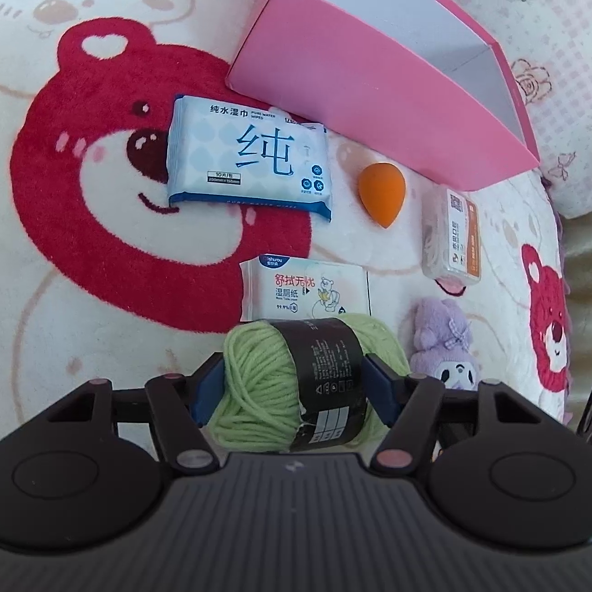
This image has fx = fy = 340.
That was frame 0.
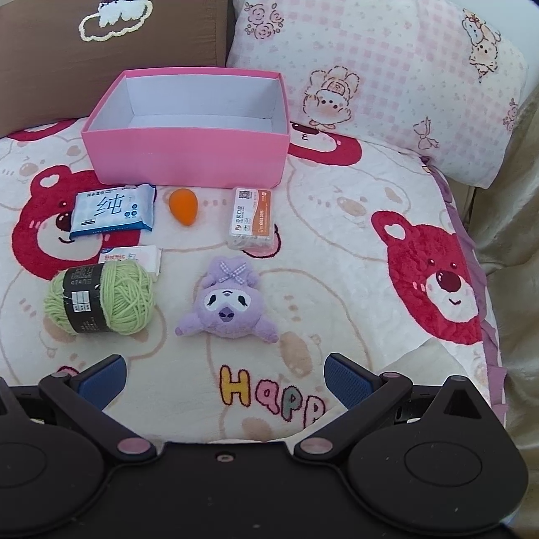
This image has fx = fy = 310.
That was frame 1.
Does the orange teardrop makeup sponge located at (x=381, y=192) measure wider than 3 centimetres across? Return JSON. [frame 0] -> {"value": true}
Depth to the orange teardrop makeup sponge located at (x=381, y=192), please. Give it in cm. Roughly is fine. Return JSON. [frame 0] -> {"value_cm": 26}
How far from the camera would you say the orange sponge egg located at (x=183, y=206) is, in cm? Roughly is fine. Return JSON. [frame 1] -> {"value_cm": 41}
